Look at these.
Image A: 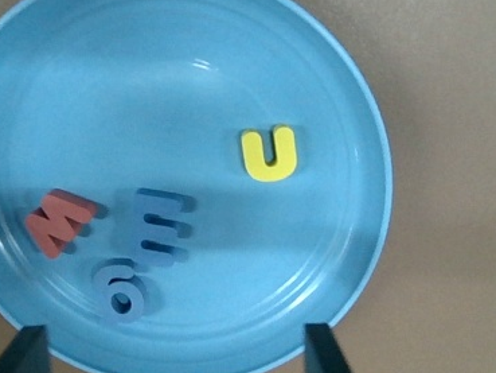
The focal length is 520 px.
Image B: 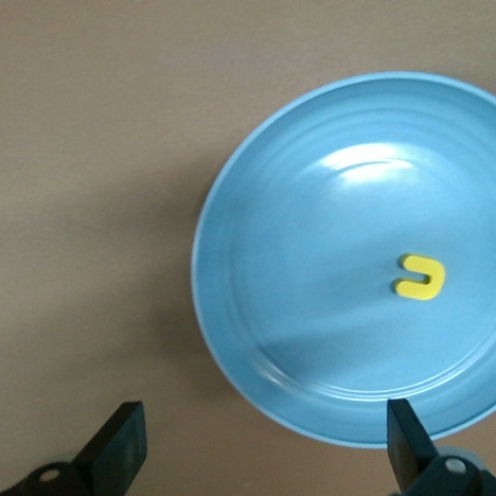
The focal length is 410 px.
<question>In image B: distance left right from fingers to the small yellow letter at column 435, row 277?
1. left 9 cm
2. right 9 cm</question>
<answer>2. right 9 cm</answer>
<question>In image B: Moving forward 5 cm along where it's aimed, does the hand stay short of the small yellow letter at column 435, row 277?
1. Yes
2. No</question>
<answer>1. Yes</answer>
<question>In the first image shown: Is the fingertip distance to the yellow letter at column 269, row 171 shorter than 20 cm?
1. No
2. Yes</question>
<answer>2. Yes</answer>
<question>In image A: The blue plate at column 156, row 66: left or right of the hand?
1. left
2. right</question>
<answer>1. left</answer>
